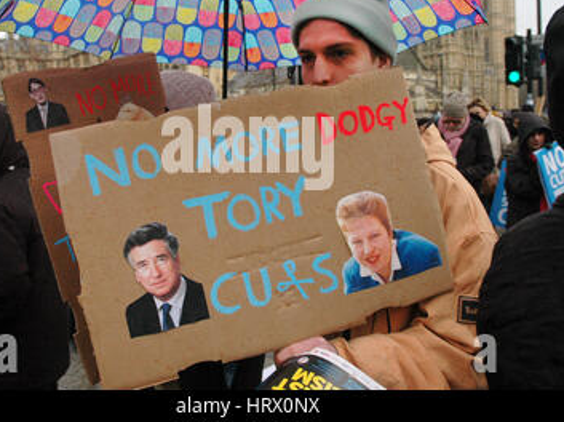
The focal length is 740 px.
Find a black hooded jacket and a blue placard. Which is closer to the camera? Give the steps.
Black hooded jacket: pixel (0, 274), depth ≈ 238.9 cm
Blue placard: pixel (499, 200), depth ≈ 486.0 cm
Compare the depths: 238.9 < 486.0
Answer: black hooded jacket
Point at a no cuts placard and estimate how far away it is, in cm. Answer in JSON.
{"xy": [248, 222], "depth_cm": 148.3}
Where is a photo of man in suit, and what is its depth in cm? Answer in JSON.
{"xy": [160, 283], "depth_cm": 143.8}
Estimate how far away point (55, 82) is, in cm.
176.4
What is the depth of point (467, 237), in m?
1.543
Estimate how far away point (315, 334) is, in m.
1.471
